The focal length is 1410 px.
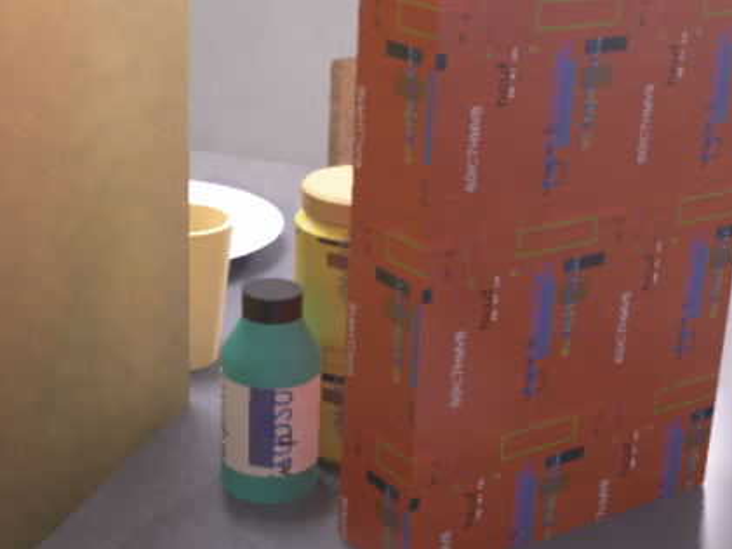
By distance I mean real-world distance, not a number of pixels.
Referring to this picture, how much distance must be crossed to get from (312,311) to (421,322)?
0.136 m

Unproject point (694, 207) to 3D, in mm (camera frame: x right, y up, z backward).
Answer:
(155, 31, -665)

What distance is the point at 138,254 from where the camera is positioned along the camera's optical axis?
71.2cm

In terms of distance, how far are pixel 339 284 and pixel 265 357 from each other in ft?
0.180

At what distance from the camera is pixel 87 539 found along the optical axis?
2.168 feet

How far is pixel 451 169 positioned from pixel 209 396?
295 mm

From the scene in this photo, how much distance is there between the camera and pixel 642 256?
65.4cm

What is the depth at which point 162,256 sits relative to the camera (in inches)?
29.16

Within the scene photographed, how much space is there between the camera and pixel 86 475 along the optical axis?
2.266 feet

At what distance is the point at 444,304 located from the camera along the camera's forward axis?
59.2 cm

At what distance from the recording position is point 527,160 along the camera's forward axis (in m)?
0.594

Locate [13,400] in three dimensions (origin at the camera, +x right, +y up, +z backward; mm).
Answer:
(-153, -55, -612)

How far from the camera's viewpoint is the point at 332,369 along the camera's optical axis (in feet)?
2.348

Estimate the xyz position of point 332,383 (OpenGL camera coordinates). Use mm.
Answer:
(-17, -55, -718)

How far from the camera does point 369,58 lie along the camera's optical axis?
0.587 meters
